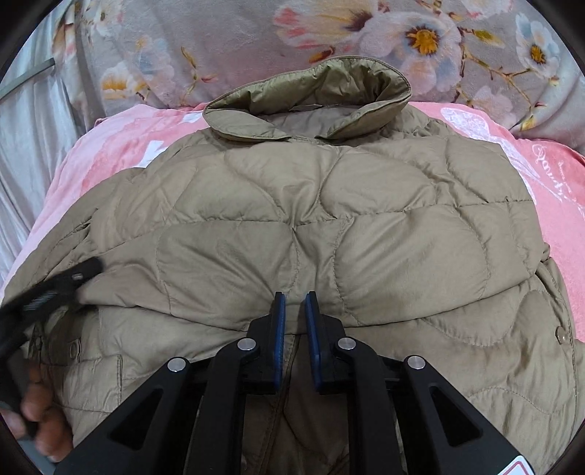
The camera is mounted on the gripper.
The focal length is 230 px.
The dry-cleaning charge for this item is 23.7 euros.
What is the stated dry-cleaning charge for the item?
The stated dry-cleaning charge is 23.7 euros.
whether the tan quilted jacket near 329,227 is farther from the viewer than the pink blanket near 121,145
No.
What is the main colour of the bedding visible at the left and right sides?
The bedding is mainly pink.
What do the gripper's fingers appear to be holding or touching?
The olive-brown quilted fabric.
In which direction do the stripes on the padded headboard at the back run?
It has a floral pattern, not stripes.
